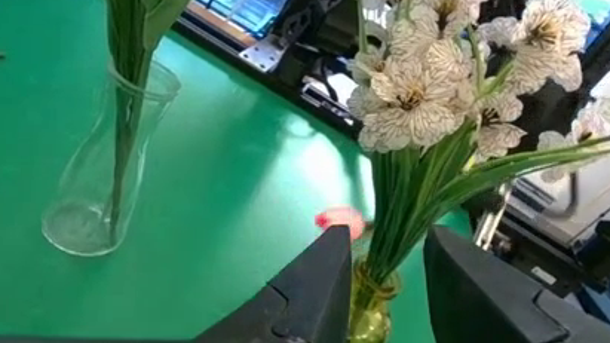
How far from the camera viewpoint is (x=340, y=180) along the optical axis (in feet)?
2.27

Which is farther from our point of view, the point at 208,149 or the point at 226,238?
the point at 208,149

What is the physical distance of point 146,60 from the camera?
30.3 cm

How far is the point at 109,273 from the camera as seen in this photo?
374 mm

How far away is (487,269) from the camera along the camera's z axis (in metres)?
0.08

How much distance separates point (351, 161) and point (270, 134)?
0.14 m

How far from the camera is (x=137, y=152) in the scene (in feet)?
1.09

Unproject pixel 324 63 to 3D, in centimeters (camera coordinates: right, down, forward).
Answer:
(3.2, -17.5, 77.7)

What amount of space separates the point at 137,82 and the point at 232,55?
511 mm

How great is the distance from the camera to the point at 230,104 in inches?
27.41

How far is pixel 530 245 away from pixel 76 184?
76.2cm

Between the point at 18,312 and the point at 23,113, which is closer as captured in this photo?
the point at 18,312

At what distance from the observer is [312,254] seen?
0.09 m

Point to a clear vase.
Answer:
[104, 170]

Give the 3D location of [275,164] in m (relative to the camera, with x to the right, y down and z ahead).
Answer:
(-0.038, -0.010, 0.633)

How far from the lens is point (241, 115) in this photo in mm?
688

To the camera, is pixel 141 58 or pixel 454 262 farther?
pixel 141 58

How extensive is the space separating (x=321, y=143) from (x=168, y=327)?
44.3 cm
